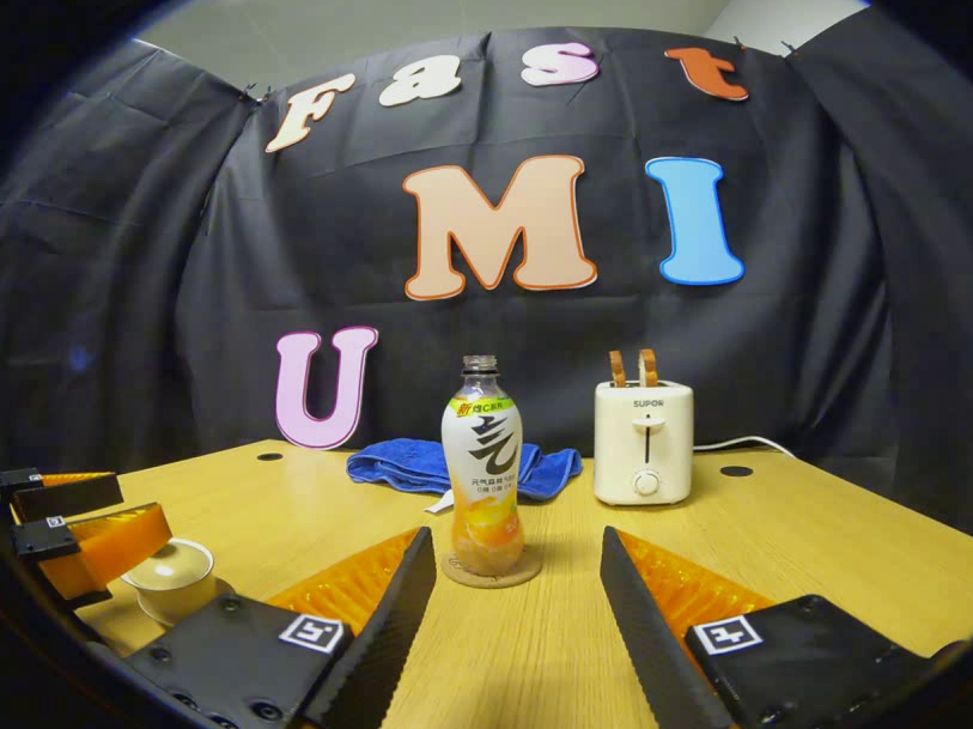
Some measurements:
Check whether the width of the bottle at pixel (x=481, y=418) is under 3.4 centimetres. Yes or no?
no
